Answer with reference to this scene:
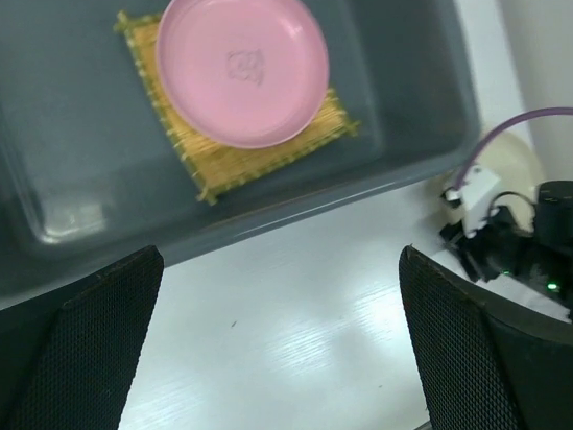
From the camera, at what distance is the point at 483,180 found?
1.534 feet

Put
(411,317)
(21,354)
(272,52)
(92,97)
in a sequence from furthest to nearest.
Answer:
(272,52)
(92,97)
(411,317)
(21,354)

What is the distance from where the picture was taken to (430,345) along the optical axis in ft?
0.370

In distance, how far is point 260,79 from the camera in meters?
0.476

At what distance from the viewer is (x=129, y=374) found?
0.124 metres

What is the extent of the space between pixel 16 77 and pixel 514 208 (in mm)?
684

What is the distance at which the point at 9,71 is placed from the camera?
0.409m

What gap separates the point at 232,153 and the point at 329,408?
348 millimetres

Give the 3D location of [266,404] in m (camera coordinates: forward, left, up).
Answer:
(0.505, 0.024, -0.231)

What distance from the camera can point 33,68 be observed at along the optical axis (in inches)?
16.40

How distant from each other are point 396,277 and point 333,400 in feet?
0.600

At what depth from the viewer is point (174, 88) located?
44.4cm

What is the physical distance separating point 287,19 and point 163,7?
142 mm

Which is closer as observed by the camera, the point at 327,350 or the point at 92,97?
the point at 92,97

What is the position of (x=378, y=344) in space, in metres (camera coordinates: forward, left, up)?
(0.559, -0.125, -0.177)

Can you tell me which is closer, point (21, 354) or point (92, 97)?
point (21, 354)

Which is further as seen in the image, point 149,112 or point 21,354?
point 149,112

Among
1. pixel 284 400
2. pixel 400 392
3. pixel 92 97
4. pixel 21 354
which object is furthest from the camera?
pixel 400 392

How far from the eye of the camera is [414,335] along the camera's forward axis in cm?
12.8

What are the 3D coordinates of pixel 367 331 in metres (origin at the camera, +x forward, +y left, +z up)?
(0.554, -0.110, -0.157)

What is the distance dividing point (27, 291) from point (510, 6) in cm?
75.6

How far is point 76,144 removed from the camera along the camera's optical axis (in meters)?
0.430

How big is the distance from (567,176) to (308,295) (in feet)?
1.580
